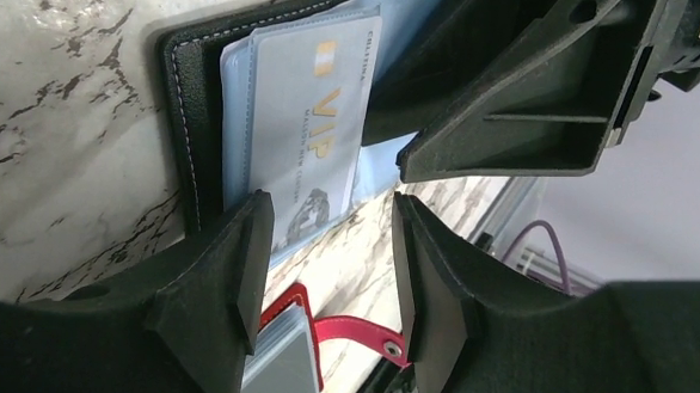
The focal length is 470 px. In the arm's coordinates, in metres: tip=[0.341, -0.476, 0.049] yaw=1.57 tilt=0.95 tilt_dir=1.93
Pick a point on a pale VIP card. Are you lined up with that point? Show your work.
Pale VIP card: at (314, 72)
Where the gripper would land if it went straight down: (283, 179)
Gap right in the picture ≈ 0.014 m
Gap up in the picture ≈ 0.035 m
Picture right, in the arm's axes = (cos(yaw), sin(yaw)) = (cos(1.57), sin(1.57)) = (0.001, 1.000)
Picture up, in the arm's axes = (-sin(yaw), cos(yaw)) = (-1.000, 0.001)
Move = gap right × picture right + gap up × picture up = 0.014 × (0.001, 1.000) + 0.035 × (-1.000, 0.001) = (-0.035, 0.014) m
New position = tip + move = (0.341, -0.476) + (-0.035, 0.014) = (0.306, -0.462) m
Distance to move = √((-0.035)² + 0.014²) = 0.038 m
Lined up (within 0.02 m)? 0.038 ≥ 0.02, so no
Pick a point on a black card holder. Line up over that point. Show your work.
Black card holder: at (192, 48)
Where the gripper would land if it went straight down: (283, 179)
Gap right in the picture ≈ -0.025 m
Gap up in the picture ≈ 0.055 m
Picture right, in the arm's axes = (cos(yaw), sin(yaw)) = (cos(1.57), sin(1.57)) = (0.001, 1.000)
Picture up, in the arm's axes = (-sin(yaw), cos(yaw)) = (-1.000, 0.001)
Move = gap right × picture right + gap up × picture up = -0.025 × (0.001, 1.000) + 0.055 × (-1.000, 0.001) = (-0.055, -0.025) m
New position = tip + move = (0.341, -0.476) + (-0.055, -0.025) = (0.286, -0.501) m
Distance to move = √((-0.055)² + (-0.025)²) = 0.060 m
Lined up before moving (within 0.02 m)? 0.060 ≥ 0.02, so no
